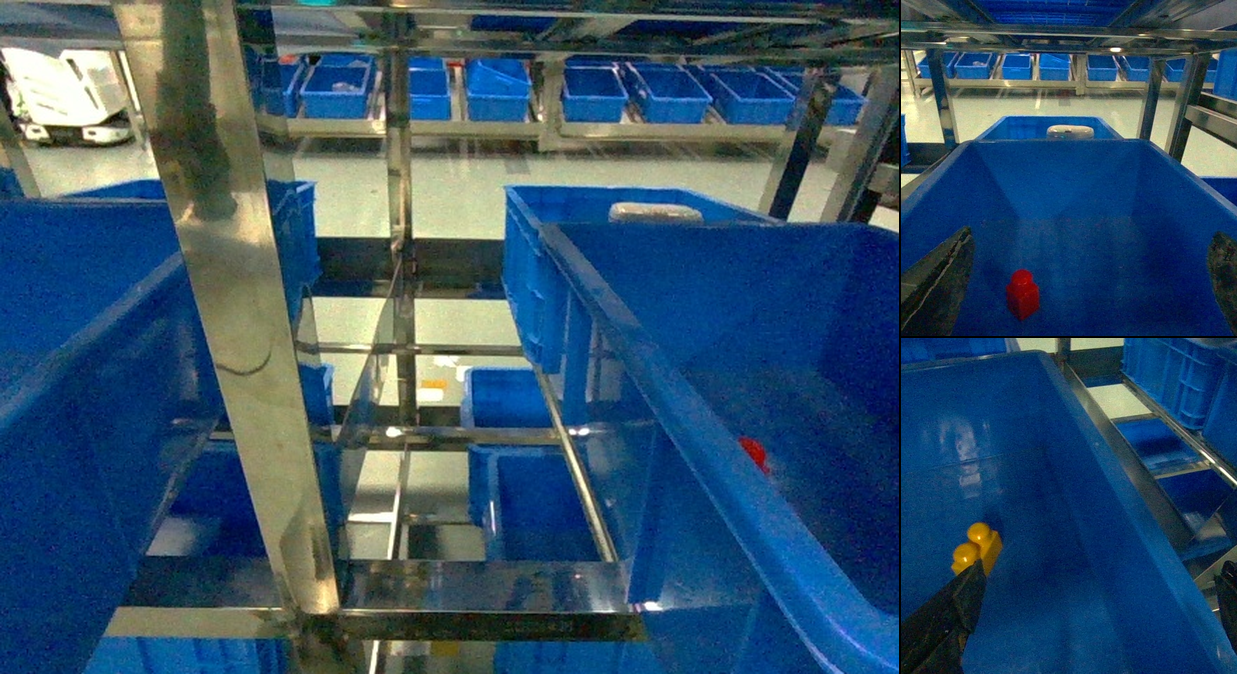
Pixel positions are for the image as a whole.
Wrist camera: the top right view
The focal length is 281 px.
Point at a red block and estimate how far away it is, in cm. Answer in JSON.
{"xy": [1023, 294], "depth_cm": 34.1}
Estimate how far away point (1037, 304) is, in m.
0.37
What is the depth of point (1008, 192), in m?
0.56
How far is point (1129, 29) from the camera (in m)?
0.40
